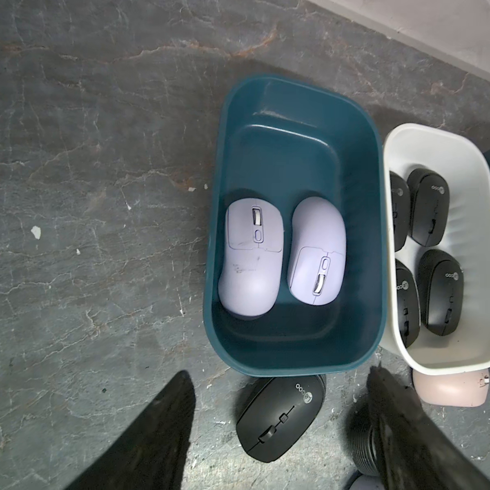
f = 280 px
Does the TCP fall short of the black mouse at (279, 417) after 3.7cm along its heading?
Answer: yes
